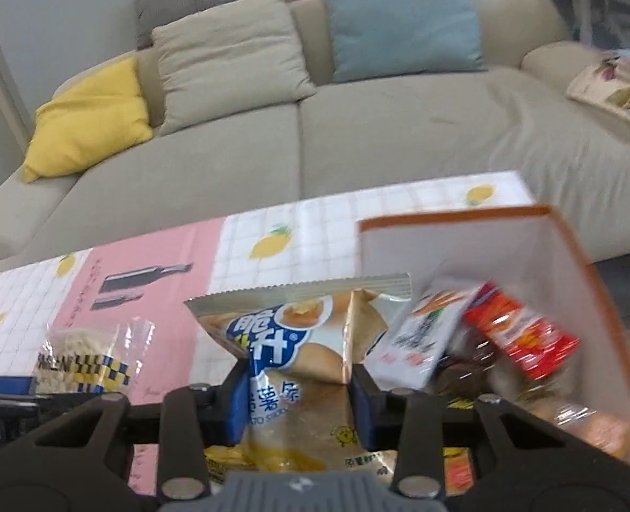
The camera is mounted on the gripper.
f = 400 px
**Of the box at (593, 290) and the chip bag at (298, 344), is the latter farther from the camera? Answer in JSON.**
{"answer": false}

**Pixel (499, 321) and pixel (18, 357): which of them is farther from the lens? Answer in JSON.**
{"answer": "pixel (18, 357)"}

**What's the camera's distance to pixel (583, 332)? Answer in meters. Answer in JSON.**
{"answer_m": 0.30}

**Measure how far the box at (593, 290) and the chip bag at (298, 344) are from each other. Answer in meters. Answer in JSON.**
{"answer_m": 0.29}

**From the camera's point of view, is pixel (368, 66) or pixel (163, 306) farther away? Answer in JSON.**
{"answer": "pixel (368, 66)"}

